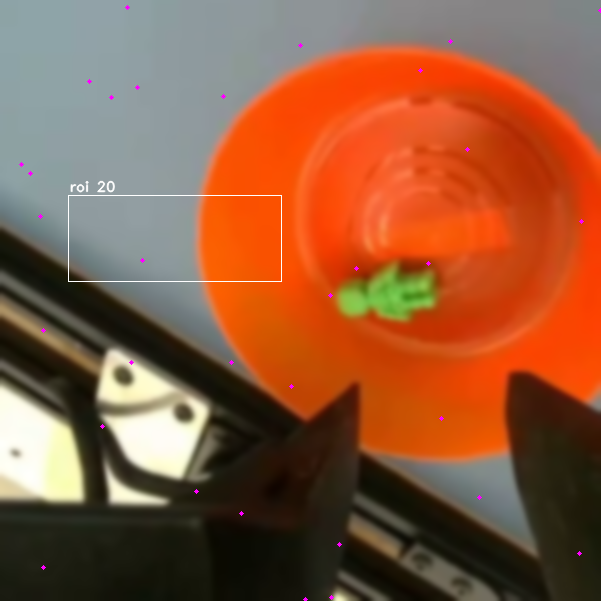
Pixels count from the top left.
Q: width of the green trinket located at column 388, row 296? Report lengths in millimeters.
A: 20mm
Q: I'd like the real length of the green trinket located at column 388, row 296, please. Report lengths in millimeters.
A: 34mm
